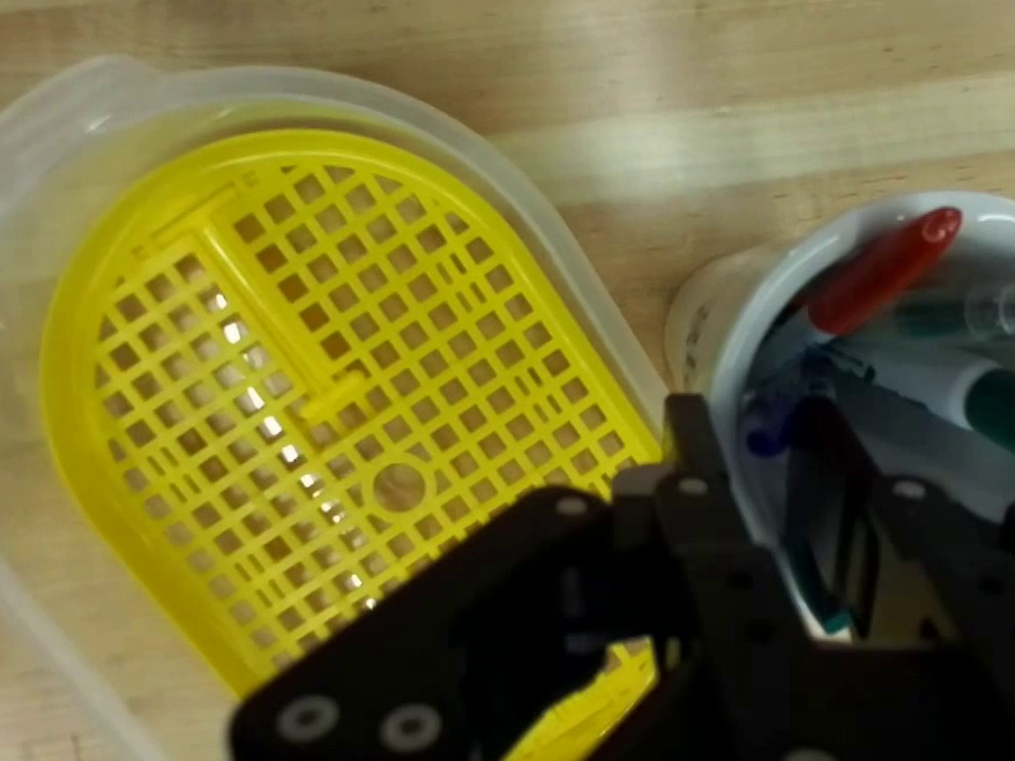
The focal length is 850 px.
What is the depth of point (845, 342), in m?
0.179
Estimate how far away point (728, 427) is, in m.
0.158
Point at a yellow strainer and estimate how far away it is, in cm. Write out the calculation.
Pixel: (325, 375)
Edges: (91, 520), (517, 239)
Apparent size = √((517 - 91)² + (520 - 239)²) = 510 px
Real size ≈ 15.7 cm
Distance = focal length · real size / apparent size = 850 · 15.7 / 510 = 26.2 cm
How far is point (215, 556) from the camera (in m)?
0.272
